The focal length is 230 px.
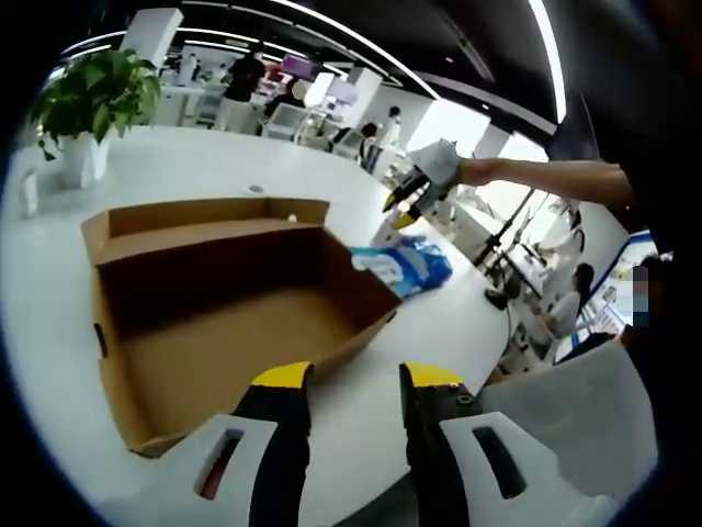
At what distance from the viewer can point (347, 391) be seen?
236 millimetres

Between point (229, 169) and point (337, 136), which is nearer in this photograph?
point (229, 169)

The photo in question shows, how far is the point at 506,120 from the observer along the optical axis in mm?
3453

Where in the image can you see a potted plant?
[92,93]

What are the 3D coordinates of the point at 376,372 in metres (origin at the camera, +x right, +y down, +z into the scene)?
(0.022, 0.142, 0.274)

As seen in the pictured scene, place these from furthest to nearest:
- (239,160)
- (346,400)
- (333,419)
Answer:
(239,160)
(346,400)
(333,419)

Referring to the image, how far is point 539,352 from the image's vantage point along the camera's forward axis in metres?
1.353

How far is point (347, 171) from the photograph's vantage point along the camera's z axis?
0.990m

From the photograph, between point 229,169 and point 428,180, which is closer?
point 428,180

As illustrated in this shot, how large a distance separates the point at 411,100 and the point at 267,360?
21.061ft

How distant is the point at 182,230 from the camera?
9.68 inches

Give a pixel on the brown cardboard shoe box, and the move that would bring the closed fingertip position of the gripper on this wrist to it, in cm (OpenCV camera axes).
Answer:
(219,318), offset (-15.6, 1.4, 10.0)

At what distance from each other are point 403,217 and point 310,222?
0.189 metres

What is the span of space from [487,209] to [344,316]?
4.407 metres

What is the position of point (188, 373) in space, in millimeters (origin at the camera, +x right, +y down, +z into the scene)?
(-164, 107, 158)

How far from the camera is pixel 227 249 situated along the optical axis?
0.704 ft

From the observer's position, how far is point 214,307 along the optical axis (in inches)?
9.05

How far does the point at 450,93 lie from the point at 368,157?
3083mm

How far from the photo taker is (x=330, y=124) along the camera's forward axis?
347.1 cm
